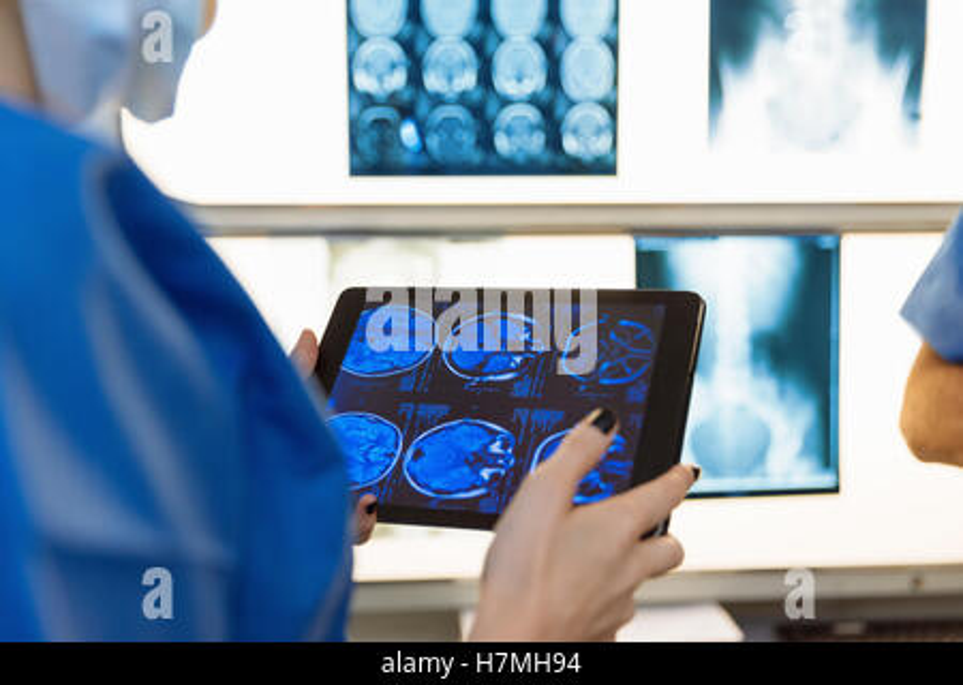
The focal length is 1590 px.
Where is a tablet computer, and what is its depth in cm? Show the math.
Pixel: (501, 390)
Edge pixels: (330, 412), (694, 369)
Apparent size = sqrt((694 - 330)**2 + (412 - 369)**2) = 367 px
Real size ~ 19.5 cm
Depth = focal length * real size / apparent size = 1590 * 19.5 / 367 = 84.5 cm
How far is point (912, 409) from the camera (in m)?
0.929
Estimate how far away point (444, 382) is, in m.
0.863
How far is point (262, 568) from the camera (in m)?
0.548
